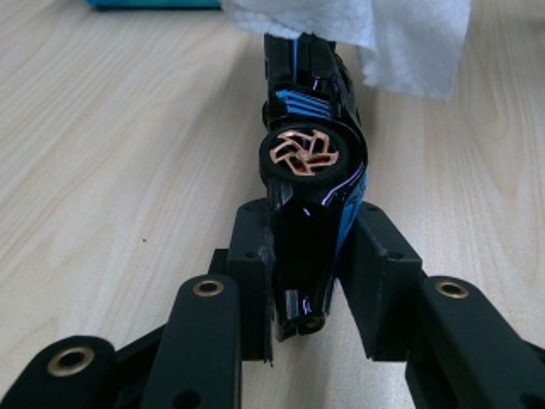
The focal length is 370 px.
Does the point at (242, 285) sit beyond the 5 centimeters mark from the camera? True or false?
Answer: True.
For my depth test, please say which of the point at (2, 232) and the point at (87, 82) is the farther object. Answer in a sentence.
Answer: Of the point at (2, 232) and the point at (87, 82), the camera is farther from the point at (87, 82).
Looking at this photo, would you say the point at (193, 232) is nearer to the camera than the point at (305, 249)? True or false?
Answer: False.
Say whether the point at (79, 299) is located less than 30 centimeters from the camera that shot this. True or false?
Answer: True.
What's the 3D distance the point at (79, 299) to the point at (2, 232)? Answer in a sentence.
Answer: The distance from the point at (79, 299) to the point at (2, 232) is 5.2 centimeters.
Are the camera and the point at (118, 236) separated by more than 23 centimeters? True or false?
Answer: False.
